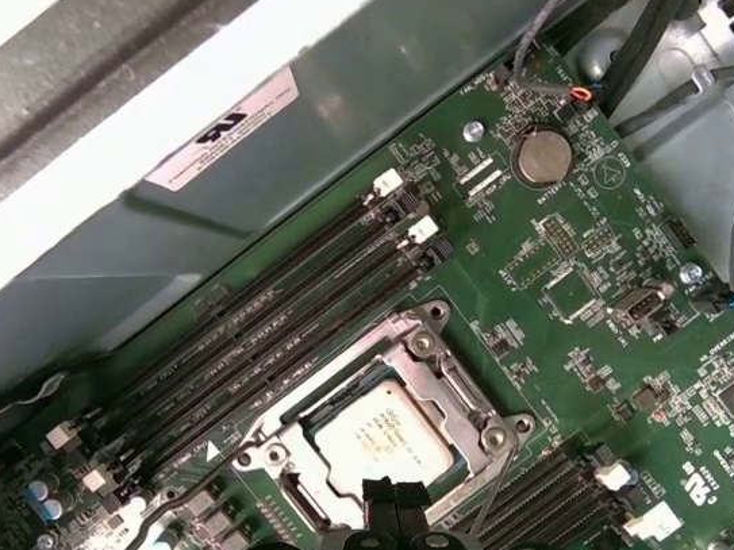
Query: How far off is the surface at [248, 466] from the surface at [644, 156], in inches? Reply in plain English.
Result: It's about 8.0 in.
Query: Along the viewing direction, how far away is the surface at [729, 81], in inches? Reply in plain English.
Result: About 8.7 in.
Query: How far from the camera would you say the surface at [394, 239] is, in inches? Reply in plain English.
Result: The depth is 7.9 in.
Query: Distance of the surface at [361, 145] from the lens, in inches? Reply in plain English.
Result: The camera is 7.7 in from the surface at [361, 145].
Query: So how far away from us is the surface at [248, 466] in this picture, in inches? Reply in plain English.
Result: I'd say 8.0 in.
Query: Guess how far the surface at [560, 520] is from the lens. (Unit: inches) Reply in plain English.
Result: Its depth is about 8.0 in.
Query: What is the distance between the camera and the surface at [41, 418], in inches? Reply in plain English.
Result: It's about 8.0 in away.
